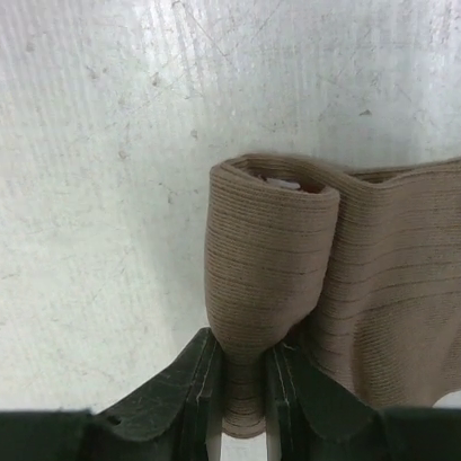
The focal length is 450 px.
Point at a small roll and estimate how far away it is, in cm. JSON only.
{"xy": [266, 259], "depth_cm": 11.1}
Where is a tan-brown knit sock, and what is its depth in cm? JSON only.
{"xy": [430, 293], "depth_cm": 13.7}
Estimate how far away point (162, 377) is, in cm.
10.0
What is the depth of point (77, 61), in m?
0.13
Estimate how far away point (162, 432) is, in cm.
6.3
